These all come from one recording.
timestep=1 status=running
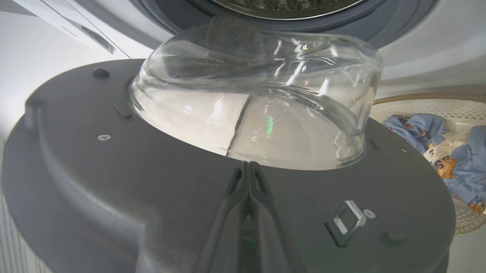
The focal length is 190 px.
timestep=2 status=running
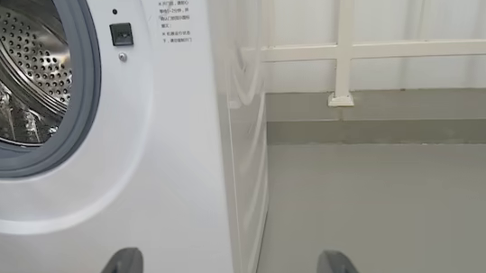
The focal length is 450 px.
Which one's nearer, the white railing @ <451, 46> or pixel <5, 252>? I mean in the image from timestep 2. pixel <5, 252>
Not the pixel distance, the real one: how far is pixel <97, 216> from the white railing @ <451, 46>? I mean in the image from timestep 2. approximately 40.9 inches
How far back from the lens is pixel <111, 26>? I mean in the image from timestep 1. approximately 10.1 inches
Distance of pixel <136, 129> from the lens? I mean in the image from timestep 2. approximately 19.4 inches
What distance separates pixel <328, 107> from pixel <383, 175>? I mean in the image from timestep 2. approximately 11.5 inches
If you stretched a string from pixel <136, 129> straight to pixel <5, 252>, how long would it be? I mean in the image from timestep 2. approximately 11.2 inches
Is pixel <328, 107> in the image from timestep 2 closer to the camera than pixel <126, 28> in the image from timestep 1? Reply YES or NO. NO
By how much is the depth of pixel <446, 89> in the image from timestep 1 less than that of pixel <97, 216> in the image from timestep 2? 9.0 inches
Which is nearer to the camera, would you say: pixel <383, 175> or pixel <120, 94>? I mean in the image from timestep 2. pixel <120, 94>
